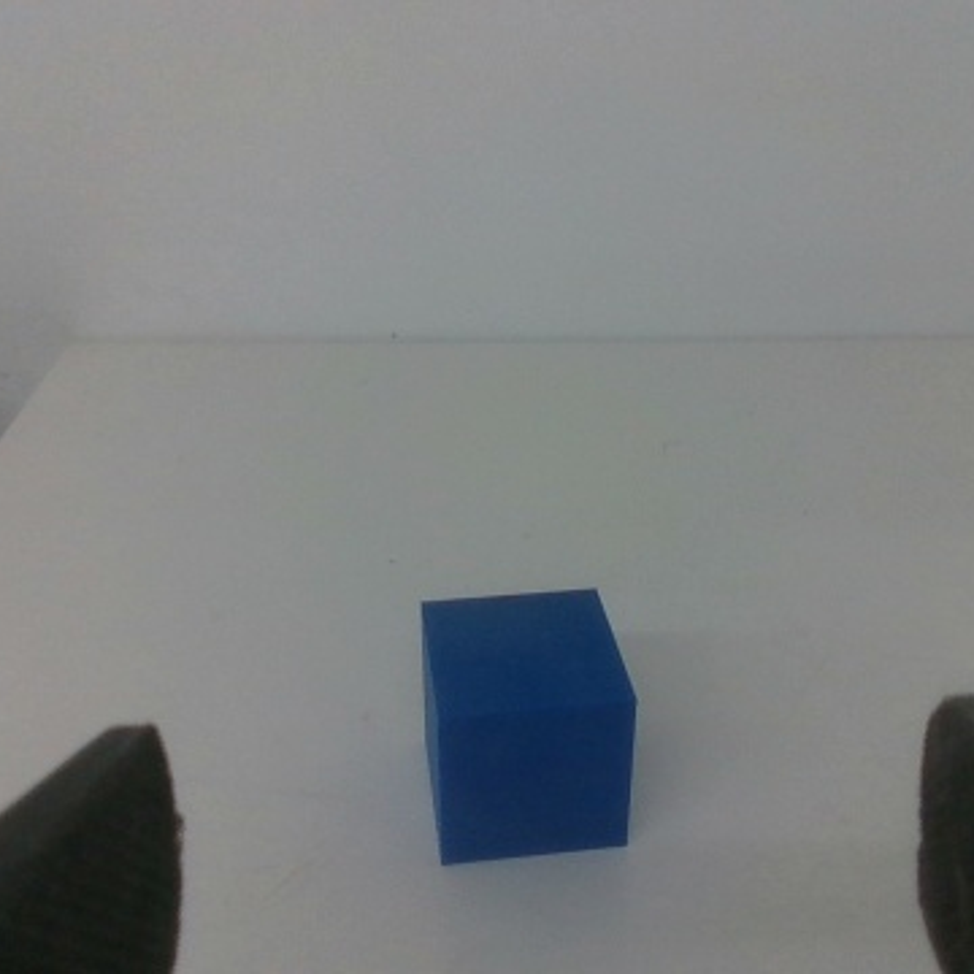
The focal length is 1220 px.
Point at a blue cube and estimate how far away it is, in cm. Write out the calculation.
Position in the image: (526, 723)
Endpoints: (520, 596), (543, 854)
Span in pixels = √((543 - 520)² + (854 - 596)²) = 259 px
Actual span ≈ 7.0 cm
Distance from the camera = focal length × actual span / span in pixels = 1220 × 7.0 / 259 = 33.0 cm
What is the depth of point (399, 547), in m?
0.47
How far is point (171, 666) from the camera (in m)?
0.41
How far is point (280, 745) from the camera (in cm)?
37.3
